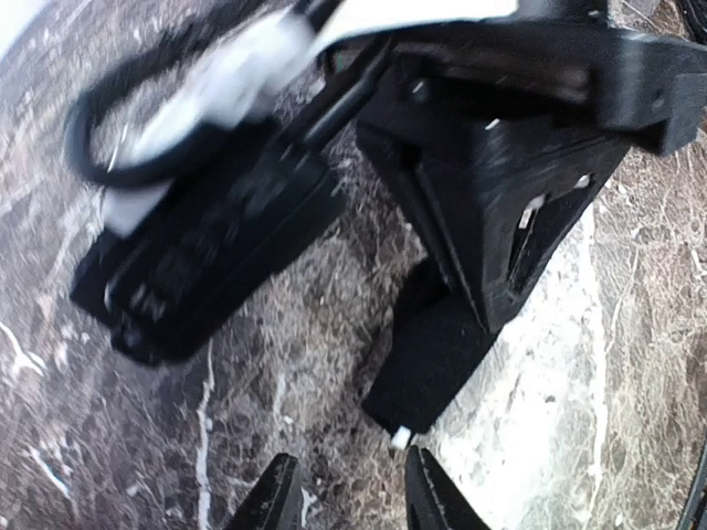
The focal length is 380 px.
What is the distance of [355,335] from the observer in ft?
0.493

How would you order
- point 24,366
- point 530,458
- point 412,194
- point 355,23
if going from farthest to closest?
1. point 24,366
2. point 530,458
3. point 412,194
4. point 355,23

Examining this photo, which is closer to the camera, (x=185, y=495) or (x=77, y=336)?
(x=185, y=495)

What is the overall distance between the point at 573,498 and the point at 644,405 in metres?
0.052

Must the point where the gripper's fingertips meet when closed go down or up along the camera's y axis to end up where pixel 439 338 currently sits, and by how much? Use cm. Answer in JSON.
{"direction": "up", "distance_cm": 3.0}

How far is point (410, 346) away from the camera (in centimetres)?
12.6

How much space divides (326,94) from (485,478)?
145mm

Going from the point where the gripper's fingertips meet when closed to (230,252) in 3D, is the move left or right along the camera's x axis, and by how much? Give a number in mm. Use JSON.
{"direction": "left", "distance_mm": 20}

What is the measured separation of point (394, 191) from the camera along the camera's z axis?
106 millimetres

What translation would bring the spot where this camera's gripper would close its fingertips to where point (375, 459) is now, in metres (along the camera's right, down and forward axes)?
(0.010, 0.022, 0.043)

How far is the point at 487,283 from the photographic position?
0.331ft

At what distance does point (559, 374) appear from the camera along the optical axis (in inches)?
5.30

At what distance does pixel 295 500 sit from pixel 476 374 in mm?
93

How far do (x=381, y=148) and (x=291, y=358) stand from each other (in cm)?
9.4

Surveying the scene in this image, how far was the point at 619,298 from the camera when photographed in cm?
13.9

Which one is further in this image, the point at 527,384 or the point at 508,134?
the point at 527,384

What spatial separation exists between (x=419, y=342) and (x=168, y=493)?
13.2 centimetres

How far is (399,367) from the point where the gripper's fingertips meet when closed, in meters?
0.041

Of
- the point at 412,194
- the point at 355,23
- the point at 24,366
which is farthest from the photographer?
the point at 24,366

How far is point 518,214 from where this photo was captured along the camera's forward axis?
0.262ft

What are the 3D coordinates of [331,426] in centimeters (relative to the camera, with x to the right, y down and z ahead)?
(-0.5, 6.3, 14.1)

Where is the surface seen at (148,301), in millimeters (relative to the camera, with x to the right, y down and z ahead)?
(-31, 6, 54)

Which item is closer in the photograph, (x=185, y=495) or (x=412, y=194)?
(x=412, y=194)

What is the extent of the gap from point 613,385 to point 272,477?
0.142m

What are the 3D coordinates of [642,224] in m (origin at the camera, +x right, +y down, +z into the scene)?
(0.146, -0.021, 0.146)

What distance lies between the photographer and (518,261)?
0.117 metres

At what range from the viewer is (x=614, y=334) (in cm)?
13.5
